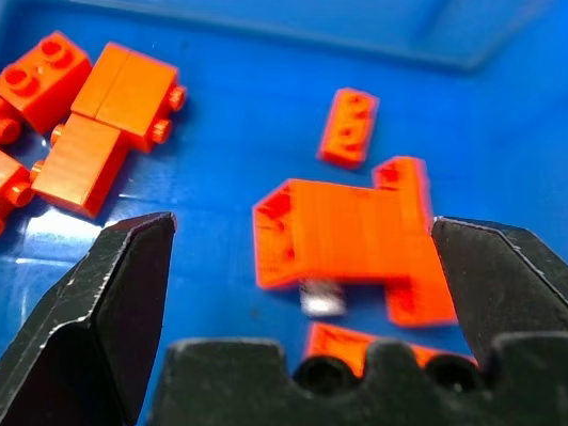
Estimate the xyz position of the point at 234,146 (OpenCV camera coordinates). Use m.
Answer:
(-0.019, -0.025, 0.161)

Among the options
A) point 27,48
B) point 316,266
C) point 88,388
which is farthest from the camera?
point 27,48

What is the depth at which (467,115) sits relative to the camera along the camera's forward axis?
7.33 inches

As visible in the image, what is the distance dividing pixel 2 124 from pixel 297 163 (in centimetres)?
10.2

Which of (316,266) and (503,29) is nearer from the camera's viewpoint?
(316,266)

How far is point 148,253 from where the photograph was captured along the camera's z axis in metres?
0.082

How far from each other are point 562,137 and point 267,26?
0.116 metres

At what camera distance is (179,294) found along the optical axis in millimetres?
138

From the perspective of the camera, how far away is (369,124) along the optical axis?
6.90 inches

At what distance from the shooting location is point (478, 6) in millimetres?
163

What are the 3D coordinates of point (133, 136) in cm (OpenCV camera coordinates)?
(-5.1, -2.6, 14.3)

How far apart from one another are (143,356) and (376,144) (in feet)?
0.421

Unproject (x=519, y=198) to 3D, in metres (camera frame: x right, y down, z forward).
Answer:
(0.089, -0.006, 0.160)

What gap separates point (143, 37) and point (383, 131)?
0.105 meters

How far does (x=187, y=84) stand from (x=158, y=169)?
0.129ft

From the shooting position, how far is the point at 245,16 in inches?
6.63

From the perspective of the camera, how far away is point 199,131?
160 millimetres

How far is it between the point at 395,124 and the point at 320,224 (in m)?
0.074

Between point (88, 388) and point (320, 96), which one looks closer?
point (88, 388)

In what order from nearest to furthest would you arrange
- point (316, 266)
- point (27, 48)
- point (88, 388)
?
point (88, 388) → point (316, 266) → point (27, 48)

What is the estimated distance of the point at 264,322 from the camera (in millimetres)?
140

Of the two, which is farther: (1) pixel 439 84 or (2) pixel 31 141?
(1) pixel 439 84

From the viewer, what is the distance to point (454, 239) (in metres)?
0.093
